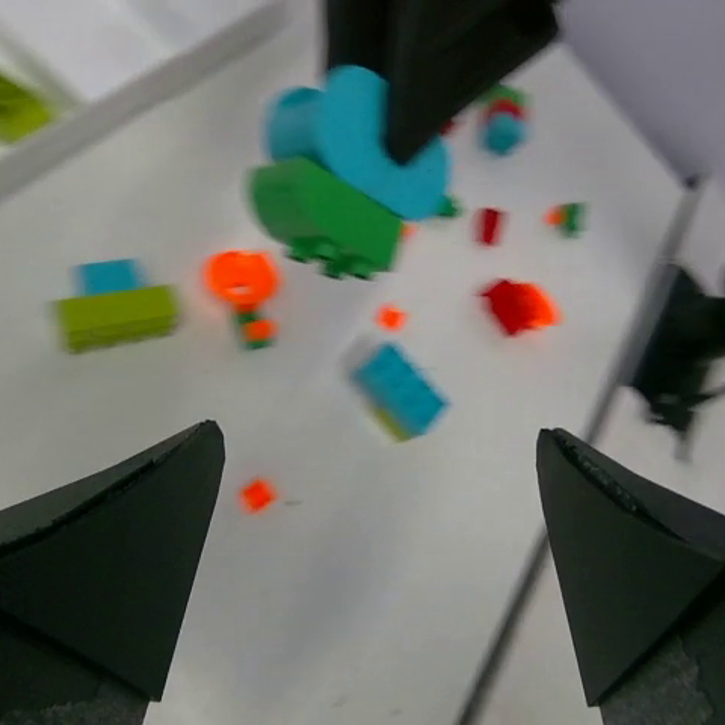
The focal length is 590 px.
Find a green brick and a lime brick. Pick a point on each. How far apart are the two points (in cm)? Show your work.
Green brick: at (98, 320), depth ≈ 33.0 cm
Lime brick: at (5, 112), depth ≈ 34.7 cm
Difference across the image ≈ 14.2 cm
Depth difference = 34.7 - 33.0 = 1.7 cm
Distance = sqrt(difference across the image^2 + depth difference^2) = sqrt(14.2^2 + 1.7^2) = 14.3 cm
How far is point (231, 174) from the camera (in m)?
0.439
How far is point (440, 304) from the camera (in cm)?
52.5
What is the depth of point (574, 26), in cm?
70.9
